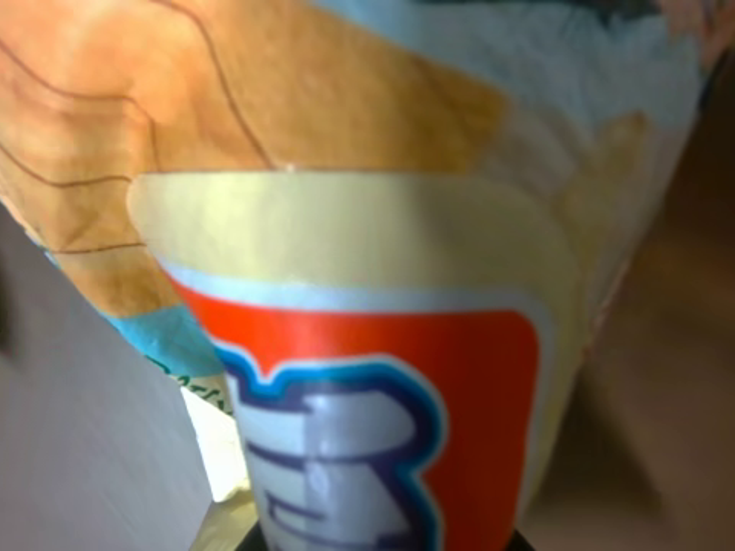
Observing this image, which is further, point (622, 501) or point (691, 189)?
point (622, 501)

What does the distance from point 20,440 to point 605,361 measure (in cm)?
17.3

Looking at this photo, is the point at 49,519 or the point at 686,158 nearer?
the point at 686,158

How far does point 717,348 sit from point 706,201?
1.60 inches

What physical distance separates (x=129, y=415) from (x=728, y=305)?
17.0cm

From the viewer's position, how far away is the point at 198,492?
0.151 meters

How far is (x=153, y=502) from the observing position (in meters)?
0.153

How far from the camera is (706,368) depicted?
13.6cm

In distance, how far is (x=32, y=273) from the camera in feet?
0.446

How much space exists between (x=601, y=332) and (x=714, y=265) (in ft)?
0.109

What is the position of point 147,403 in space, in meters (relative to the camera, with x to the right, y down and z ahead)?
(-0.064, 0.037, 0.144)

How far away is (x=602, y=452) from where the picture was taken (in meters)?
0.143

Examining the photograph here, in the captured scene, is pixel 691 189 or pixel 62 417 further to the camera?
pixel 62 417

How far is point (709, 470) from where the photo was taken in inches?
5.65

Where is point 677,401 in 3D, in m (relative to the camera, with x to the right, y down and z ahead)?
(0.087, 0.035, 0.139)

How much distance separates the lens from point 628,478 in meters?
0.145

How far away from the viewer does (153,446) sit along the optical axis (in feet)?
0.485
